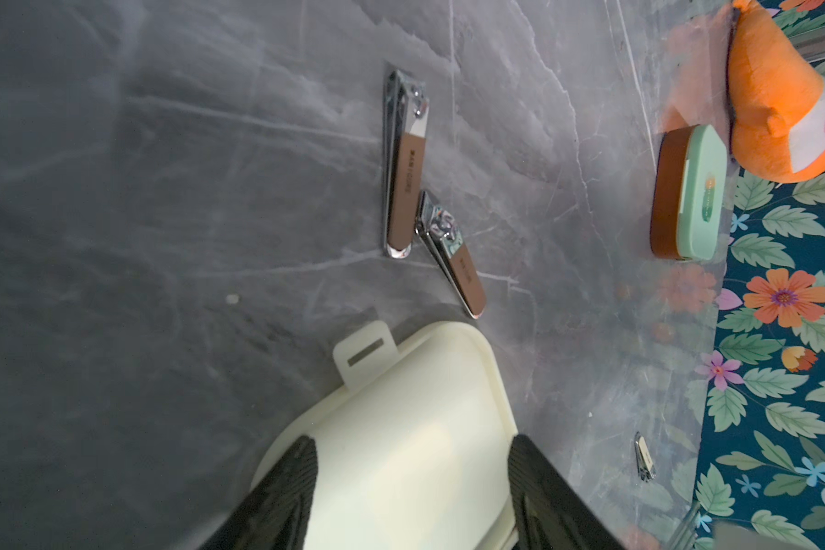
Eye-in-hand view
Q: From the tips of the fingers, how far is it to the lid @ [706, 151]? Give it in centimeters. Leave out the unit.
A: 34
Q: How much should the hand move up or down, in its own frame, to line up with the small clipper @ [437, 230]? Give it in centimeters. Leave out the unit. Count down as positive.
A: -5
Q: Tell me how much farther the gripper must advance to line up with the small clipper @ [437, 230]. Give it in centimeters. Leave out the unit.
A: 5
